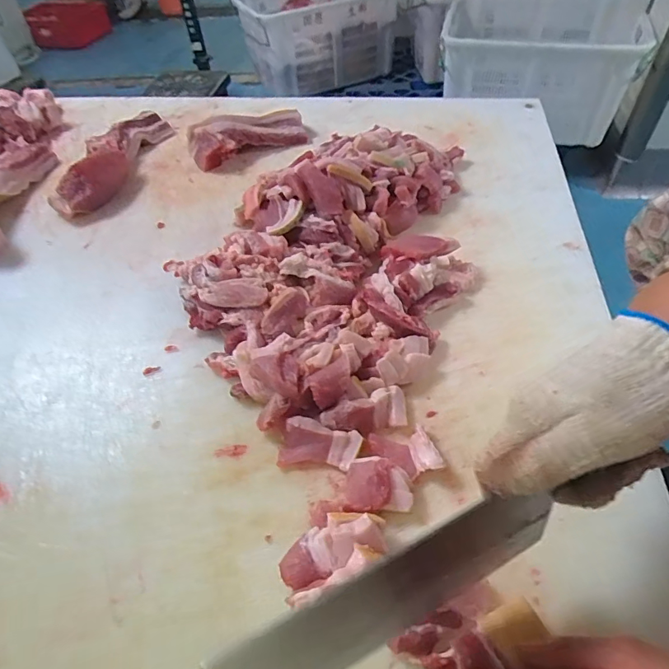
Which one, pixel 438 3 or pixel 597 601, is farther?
pixel 438 3

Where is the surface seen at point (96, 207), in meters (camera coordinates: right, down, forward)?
(-0.365, -0.195, 0.716)

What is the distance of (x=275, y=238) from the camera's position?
56.9cm

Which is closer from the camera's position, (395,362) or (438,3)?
(395,362)

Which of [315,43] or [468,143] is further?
[315,43]

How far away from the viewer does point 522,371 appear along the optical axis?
48.5 centimetres

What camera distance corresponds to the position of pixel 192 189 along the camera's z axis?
0.745 meters

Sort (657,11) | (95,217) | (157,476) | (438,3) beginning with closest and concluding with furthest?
(157,476)
(95,217)
(657,11)
(438,3)

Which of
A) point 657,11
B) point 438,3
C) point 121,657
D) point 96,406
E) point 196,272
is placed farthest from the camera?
point 438,3

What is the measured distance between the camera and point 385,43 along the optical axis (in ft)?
7.215

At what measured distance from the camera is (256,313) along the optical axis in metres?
0.510

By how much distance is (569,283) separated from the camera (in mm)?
561

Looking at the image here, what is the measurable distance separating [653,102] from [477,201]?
1412mm

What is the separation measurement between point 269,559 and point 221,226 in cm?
46.2

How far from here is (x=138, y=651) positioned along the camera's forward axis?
1.118 feet

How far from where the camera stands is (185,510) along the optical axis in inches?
16.13

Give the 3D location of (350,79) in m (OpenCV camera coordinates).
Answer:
(0.078, -1.234, 2.258)

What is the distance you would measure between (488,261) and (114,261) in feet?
1.663

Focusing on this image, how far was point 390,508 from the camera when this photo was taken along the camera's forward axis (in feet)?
1.287

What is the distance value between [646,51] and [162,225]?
1.656m

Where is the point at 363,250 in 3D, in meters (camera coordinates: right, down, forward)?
(0.037, -0.105, 0.584)

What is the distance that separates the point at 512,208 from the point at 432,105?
1.062 ft

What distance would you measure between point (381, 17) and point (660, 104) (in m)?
1.208
